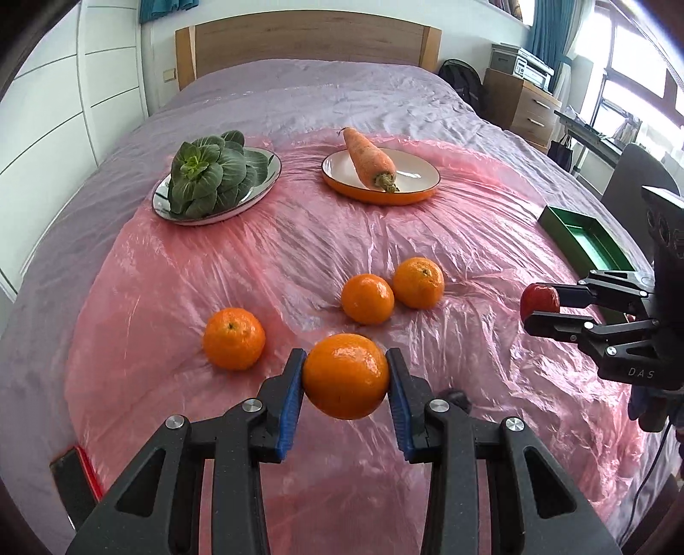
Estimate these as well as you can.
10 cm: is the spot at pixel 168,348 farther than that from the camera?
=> yes
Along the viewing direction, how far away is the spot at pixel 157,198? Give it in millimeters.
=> 282 mm
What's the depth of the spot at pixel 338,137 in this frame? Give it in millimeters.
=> 407 mm
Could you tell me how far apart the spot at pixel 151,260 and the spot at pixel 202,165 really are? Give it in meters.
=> 0.120 m
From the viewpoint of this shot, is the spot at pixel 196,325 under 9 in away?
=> yes
